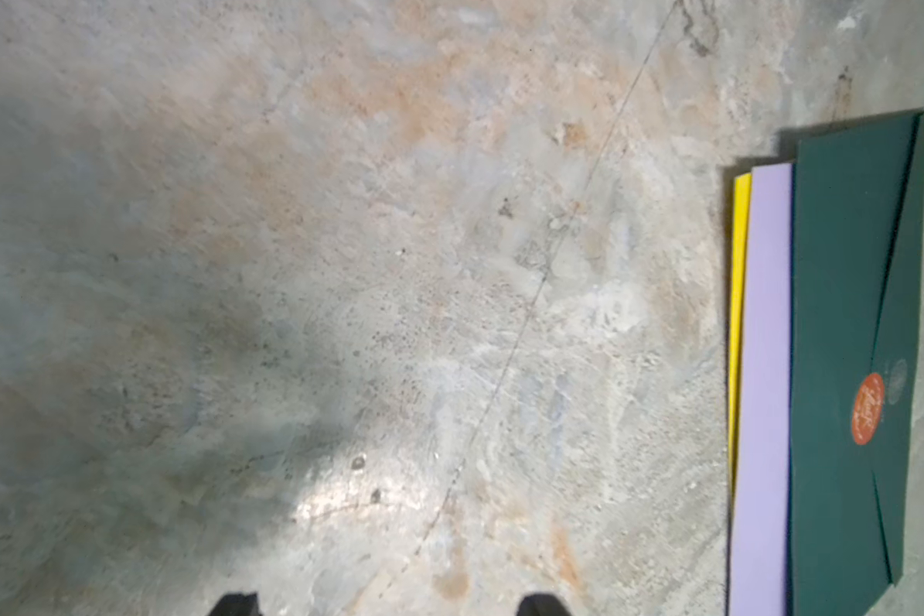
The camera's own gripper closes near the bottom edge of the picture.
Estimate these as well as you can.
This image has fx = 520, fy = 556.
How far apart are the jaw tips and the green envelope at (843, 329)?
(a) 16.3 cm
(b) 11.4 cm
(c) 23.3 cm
(c) 23.3 cm
